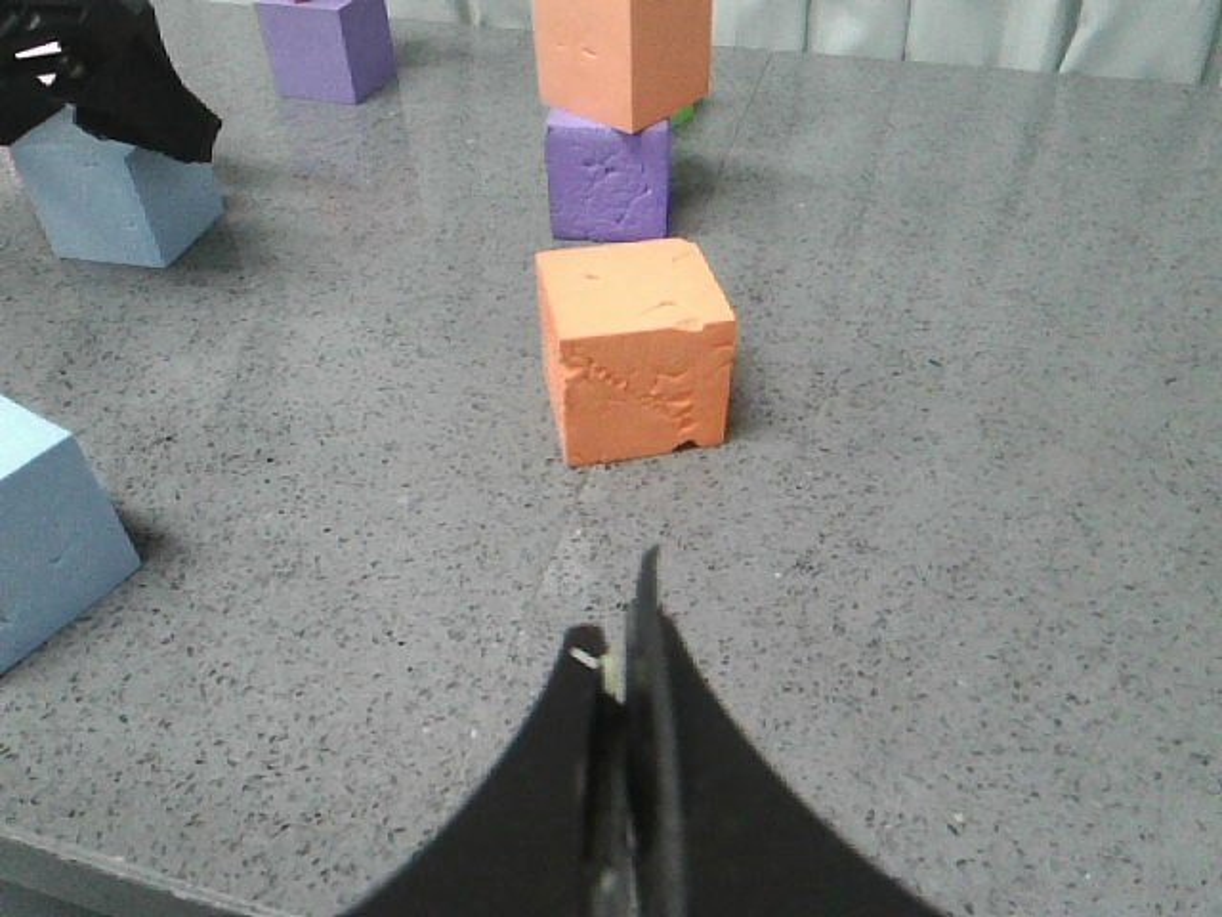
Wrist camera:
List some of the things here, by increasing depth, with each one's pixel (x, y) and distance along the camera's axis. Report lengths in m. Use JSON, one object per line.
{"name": "orange block", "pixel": [638, 339], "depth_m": 0.323}
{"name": "orange block", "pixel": [629, 65], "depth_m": 0.417}
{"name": "purple block", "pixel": [606, 184], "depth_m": 0.463}
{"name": "purple block", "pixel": [325, 50], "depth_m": 0.600}

